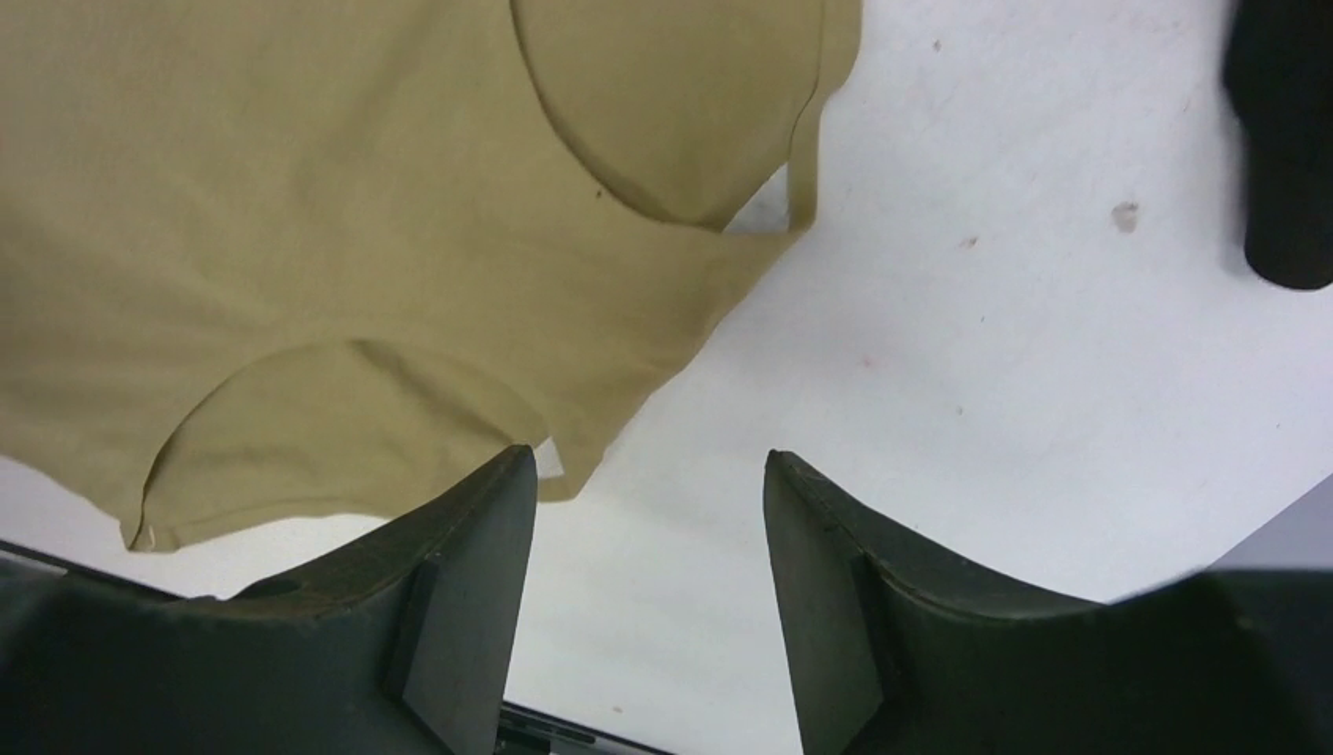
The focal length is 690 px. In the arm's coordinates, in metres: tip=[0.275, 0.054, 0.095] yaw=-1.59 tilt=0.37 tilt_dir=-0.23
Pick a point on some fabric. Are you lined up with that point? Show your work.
Fabric: pixel (373, 263)
Going straight down, the gripper lands at: (629, 304)
Offset right in the image ≈ -0.079 m
Offset up in the image ≈ 0.016 m
Image right, in the arm's axes = (cos(yaw), sin(yaw)) = (cos(-1.59), sin(-1.59)) = (-0.019, -1.000)
Image up, in the arm's axes = (-sin(yaw), cos(yaw)) = (1.000, -0.019)
Move = offset right × image right + offset up × image up = -0.079 × (-0.019, -1.000) + 0.016 × (1.000, -0.019) = (0.018, 0.079) m
New position = tip + move = (0.275, 0.054) + (0.018, 0.079) = (0.293, 0.133) m
Distance to move = √(0.018² + 0.079²) = 0.081 m
Lined up (within 0.02 m)? 0.081 ≥ 0.02, so no
